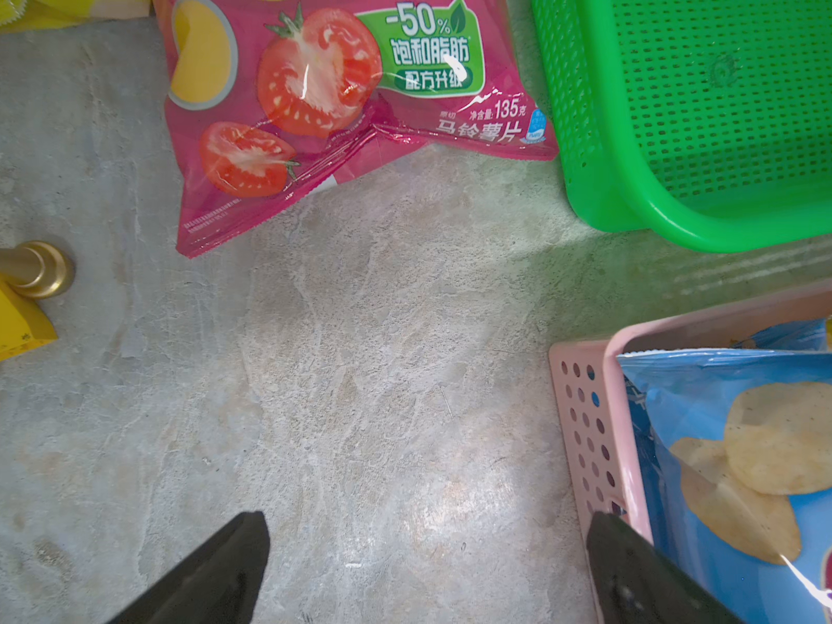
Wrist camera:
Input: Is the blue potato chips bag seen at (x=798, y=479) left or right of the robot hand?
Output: right
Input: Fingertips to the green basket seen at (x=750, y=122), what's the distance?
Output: 15.2 inches
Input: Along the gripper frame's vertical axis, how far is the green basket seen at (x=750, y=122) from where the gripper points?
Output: 3.9 inches up
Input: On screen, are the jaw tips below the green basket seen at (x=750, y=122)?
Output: yep
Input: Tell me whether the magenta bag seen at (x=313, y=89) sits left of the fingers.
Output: yep
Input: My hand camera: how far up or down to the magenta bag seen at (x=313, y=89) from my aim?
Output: 4.1 inches up
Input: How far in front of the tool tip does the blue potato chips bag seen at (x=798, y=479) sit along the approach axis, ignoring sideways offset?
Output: 1.3 inches
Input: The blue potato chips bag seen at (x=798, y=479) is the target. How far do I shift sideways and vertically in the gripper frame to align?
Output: 5.7 inches right, then 0.9 inches down
